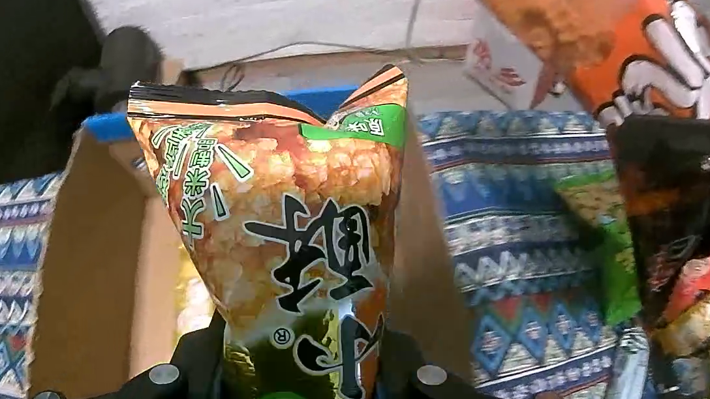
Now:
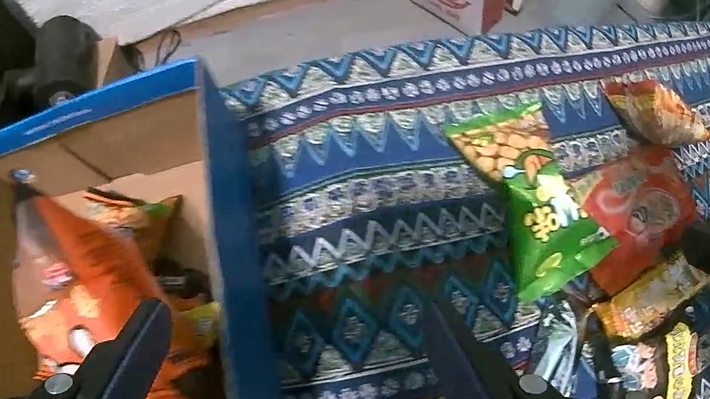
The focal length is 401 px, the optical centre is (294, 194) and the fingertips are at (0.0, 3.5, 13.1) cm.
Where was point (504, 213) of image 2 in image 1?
[592, 255]
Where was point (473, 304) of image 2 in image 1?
[573, 326]
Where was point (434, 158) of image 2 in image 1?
[543, 207]
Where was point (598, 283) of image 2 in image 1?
[660, 312]
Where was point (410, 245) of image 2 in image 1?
[531, 274]
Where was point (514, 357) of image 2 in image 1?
[599, 372]
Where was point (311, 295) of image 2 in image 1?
[453, 311]
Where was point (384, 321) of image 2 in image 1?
[515, 336]
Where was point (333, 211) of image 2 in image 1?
[471, 241]
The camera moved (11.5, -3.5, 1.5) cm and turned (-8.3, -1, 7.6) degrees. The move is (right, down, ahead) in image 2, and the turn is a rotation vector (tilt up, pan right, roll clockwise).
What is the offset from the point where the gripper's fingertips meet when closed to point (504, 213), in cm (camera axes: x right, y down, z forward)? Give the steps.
In image 1: (592, 255)
Lens distortion: too large to triangulate
Estimated depth: about 25.9 cm
Right of the camera: about 15.0 cm
Down from the camera: about 1.3 cm
From the fingertips = (right, down, depth) - fingertips = (15.0, 1.3, 25.9) - (0.0, 3.5, 13.1) = (15.0, -2.2, 12.8) cm
Would the fingertips close on that exact spot? no
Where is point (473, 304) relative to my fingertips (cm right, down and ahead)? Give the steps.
In image 1: (573, 326)
Lens distortion: too large to triangulate
Estimated depth: about 23.6 cm
Right of the camera: about 11.6 cm
Down from the camera: about 7.1 cm
From the fingertips = (right, down, depth) - fingertips = (11.6, 7.1, 23.6) - (0.0, 3.5, 13.1) = (11.6, 3.6, 10.5) cm
Would the fingertips close on that exact spot? no
